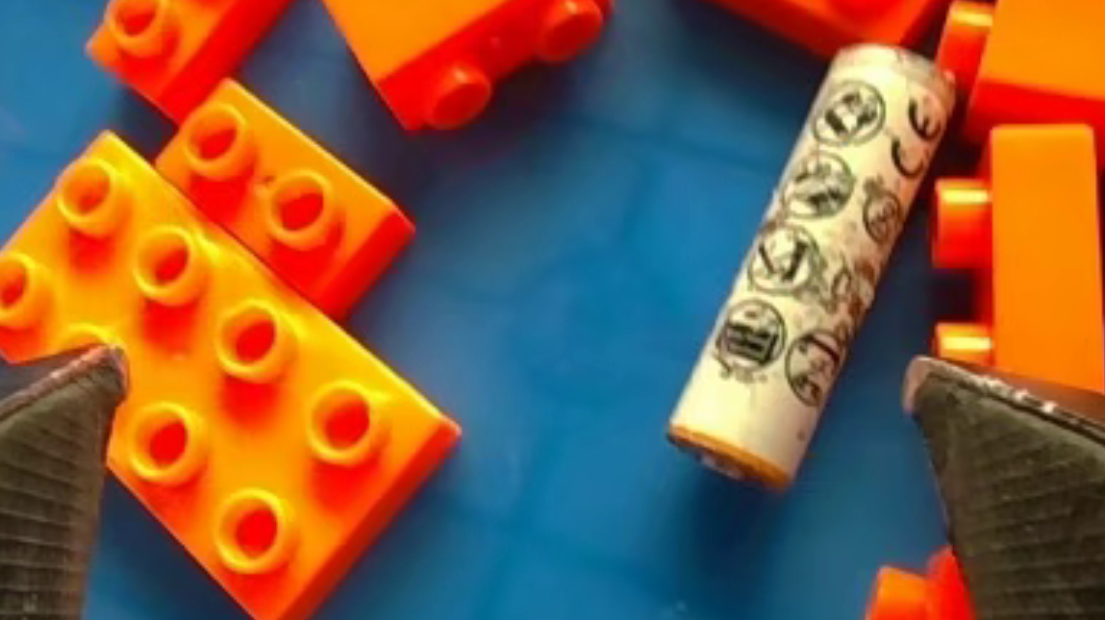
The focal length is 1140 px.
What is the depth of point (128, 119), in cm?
16.4
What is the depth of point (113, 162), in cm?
14.9
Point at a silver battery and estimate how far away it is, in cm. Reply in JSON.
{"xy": [815, 260], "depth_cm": 11.9}
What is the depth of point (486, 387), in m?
0.136
